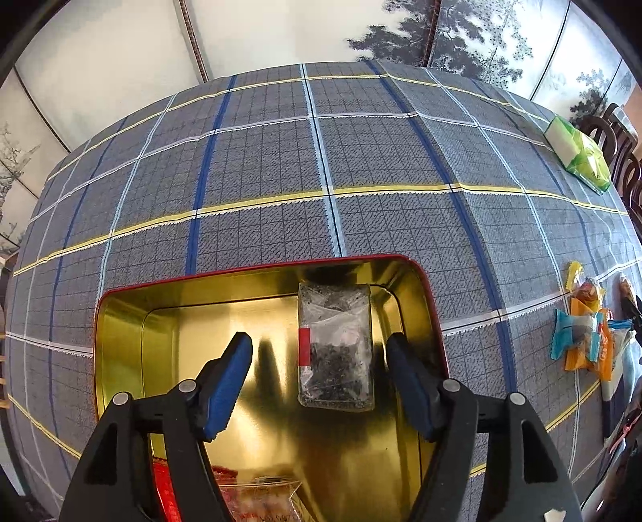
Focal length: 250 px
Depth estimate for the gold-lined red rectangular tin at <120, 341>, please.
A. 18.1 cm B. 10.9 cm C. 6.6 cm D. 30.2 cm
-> B. 10.9 cm
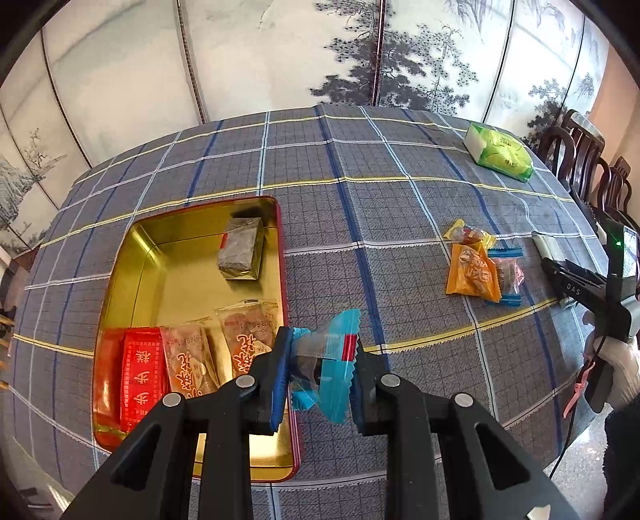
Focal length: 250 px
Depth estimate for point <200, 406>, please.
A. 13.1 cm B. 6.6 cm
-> B. 6.6 cm
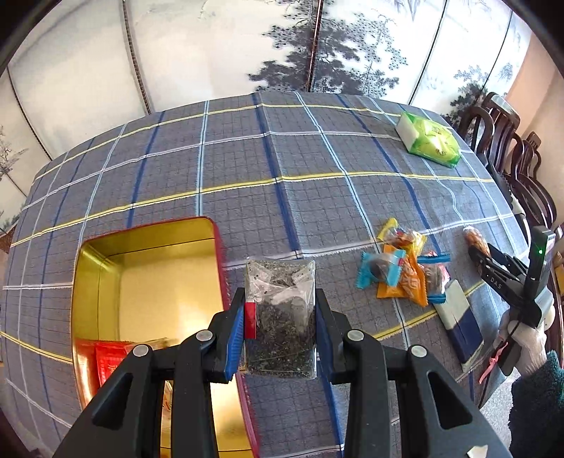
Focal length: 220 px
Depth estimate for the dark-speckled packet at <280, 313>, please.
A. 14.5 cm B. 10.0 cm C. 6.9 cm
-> B. 10.0 cm
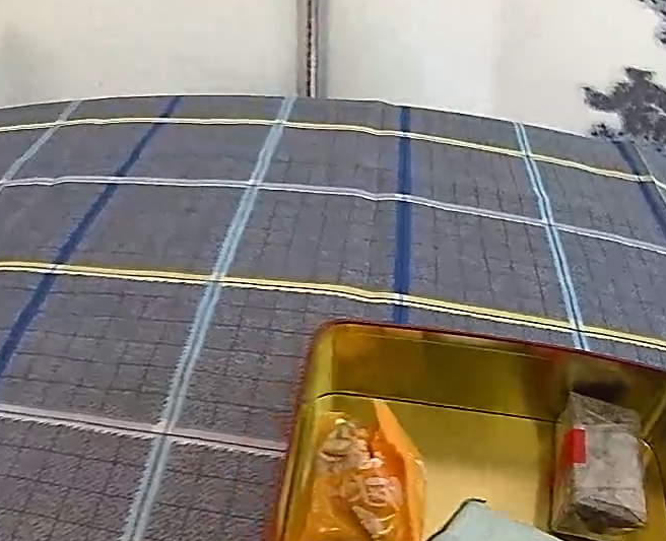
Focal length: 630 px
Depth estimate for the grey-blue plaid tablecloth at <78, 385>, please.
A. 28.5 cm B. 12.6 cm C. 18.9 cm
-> A. 28.5 cm
